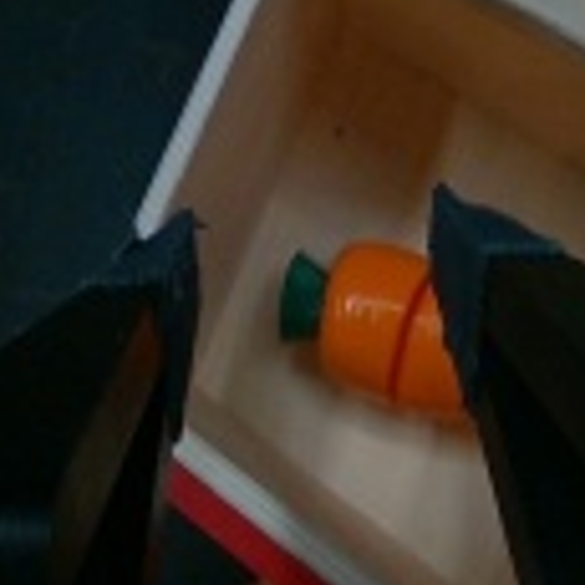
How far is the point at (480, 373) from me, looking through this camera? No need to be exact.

Around 0.13 meters

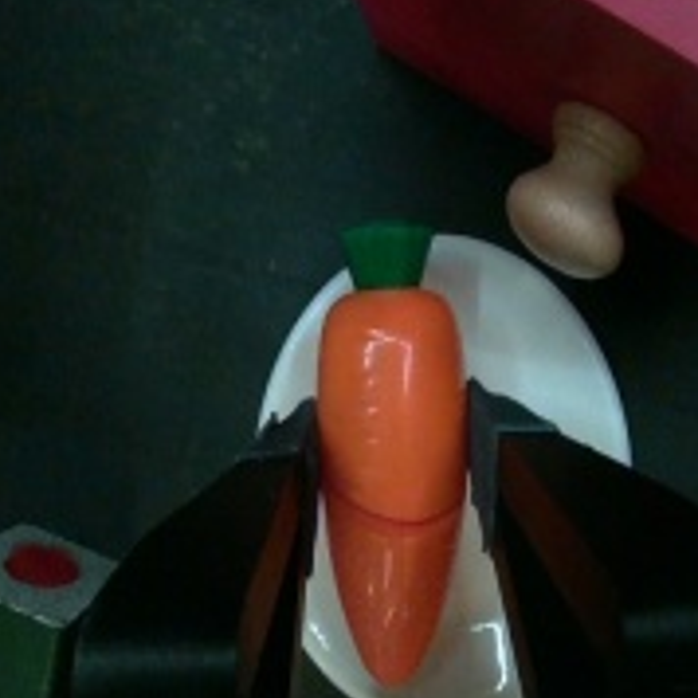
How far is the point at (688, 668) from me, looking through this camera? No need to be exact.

Around 0.07 meters

